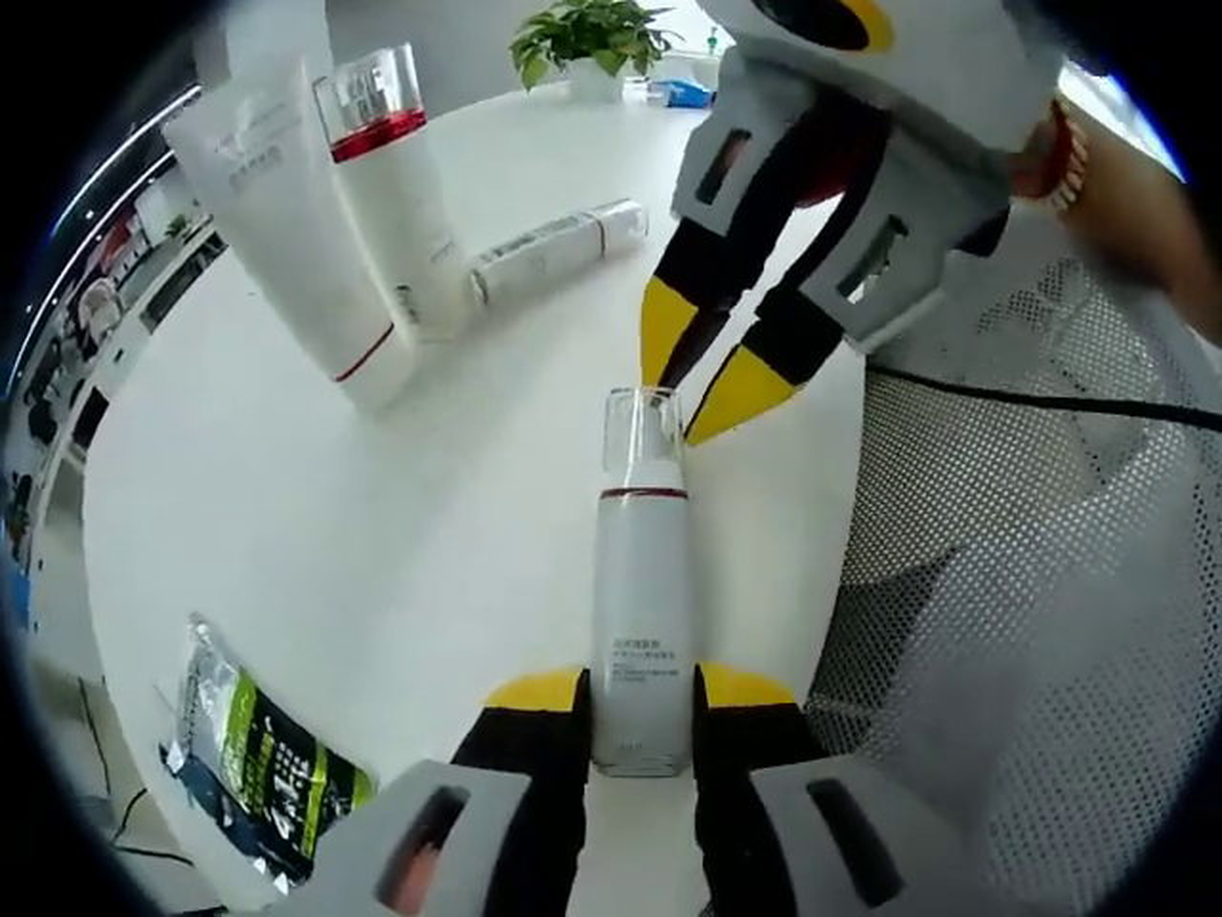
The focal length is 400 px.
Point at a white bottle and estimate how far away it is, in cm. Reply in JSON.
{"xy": [642, 669], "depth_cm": 9.7}
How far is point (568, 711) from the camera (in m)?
0.078
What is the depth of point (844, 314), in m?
0.086
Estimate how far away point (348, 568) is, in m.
0.139
